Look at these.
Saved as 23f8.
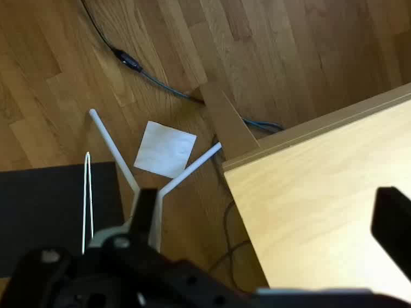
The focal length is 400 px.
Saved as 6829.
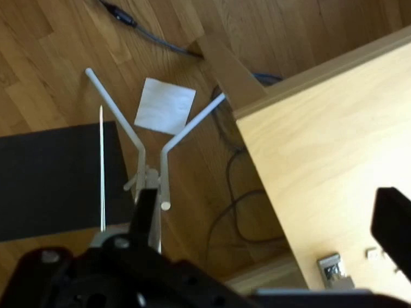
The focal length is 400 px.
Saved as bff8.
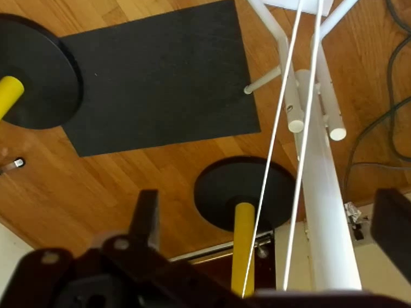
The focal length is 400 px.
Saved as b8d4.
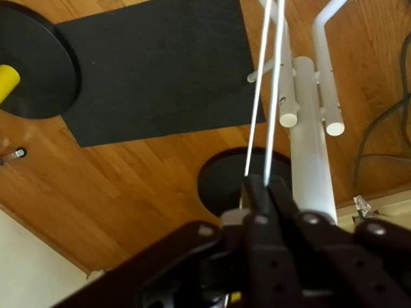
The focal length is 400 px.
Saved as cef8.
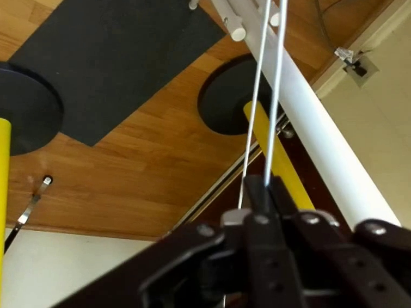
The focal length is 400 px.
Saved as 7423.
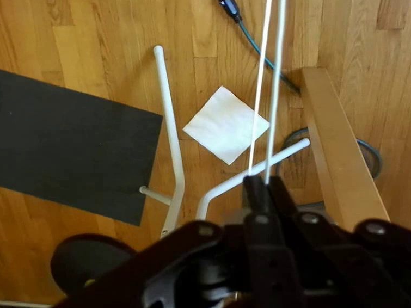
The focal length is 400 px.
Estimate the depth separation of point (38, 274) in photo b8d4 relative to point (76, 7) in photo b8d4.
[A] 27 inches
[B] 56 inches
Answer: A
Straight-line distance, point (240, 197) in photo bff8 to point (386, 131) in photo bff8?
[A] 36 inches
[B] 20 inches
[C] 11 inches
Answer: B
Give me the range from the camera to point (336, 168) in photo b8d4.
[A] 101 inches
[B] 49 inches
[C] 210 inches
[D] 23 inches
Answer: B
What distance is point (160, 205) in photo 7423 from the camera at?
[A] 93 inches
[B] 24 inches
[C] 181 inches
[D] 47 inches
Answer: D
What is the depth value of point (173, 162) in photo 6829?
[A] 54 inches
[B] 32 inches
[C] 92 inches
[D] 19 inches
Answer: A
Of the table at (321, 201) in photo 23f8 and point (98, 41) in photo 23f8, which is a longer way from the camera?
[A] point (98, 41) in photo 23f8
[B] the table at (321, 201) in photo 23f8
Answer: A
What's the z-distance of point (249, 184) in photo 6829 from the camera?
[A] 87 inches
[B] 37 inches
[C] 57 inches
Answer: C
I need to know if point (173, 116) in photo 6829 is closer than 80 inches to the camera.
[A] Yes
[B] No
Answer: A
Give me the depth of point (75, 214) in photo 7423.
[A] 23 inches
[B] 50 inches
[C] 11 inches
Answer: B
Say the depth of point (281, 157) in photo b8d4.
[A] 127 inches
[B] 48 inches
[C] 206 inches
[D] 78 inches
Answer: B
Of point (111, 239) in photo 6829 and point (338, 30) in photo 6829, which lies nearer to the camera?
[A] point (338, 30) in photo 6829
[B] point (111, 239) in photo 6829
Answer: B
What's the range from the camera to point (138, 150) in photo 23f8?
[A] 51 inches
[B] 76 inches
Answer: A
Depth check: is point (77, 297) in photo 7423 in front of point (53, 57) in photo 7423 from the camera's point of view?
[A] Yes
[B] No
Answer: A
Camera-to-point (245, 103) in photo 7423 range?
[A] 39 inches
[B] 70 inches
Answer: A
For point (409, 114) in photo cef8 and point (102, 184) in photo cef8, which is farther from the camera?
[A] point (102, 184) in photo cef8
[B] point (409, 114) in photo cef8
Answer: A
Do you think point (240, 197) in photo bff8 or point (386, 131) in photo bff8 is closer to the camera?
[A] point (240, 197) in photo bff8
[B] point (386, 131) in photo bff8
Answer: B
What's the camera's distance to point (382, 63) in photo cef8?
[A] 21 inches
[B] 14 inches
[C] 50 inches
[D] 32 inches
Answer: C
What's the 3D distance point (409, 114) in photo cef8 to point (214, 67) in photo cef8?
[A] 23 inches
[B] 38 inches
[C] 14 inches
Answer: A
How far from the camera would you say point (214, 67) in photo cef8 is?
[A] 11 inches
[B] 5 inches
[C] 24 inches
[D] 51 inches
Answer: D
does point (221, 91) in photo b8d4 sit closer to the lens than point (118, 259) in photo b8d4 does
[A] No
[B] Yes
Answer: B
